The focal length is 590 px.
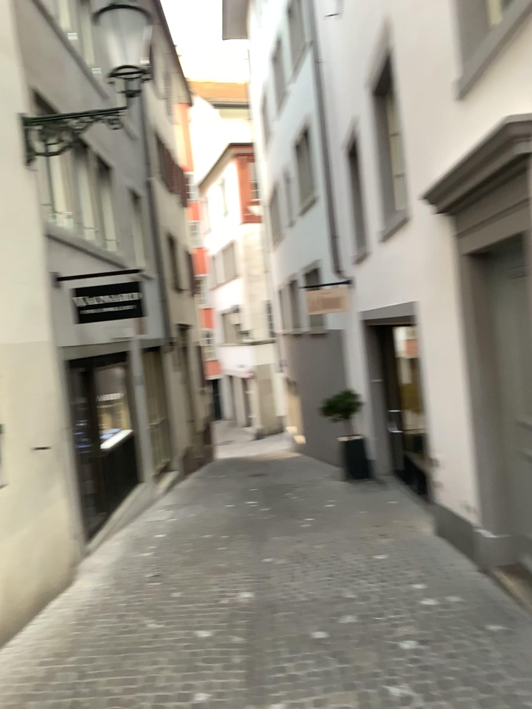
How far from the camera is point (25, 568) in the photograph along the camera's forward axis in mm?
4238

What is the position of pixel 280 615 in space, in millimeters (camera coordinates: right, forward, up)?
(88, 4078, -1803)

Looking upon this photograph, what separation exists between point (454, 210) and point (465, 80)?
890 mm

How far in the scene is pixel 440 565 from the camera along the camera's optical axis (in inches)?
186

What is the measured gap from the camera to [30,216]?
487 centimetres

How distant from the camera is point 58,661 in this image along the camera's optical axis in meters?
3.59

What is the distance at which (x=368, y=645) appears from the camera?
3484 mm

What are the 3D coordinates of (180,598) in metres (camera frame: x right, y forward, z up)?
(-0.66, 4.53, -1.88)

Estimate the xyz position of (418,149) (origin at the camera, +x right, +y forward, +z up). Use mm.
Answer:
(1221, 4793, 1638)

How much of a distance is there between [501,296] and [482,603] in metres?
2.07

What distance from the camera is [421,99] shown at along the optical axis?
4.62 metres

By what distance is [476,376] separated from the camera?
4.38 meters

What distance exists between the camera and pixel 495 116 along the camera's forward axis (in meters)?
3.34

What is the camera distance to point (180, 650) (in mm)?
3648

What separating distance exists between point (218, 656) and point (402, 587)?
150 cm
